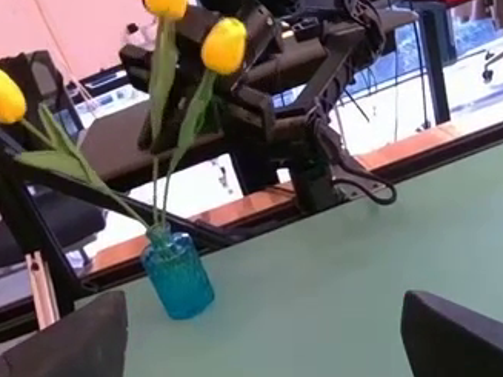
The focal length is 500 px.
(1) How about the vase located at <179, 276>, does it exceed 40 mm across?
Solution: Yep.
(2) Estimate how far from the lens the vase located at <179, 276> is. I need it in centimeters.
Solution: About 56.2 cm.
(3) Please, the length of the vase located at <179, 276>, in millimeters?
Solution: About 107 mm.
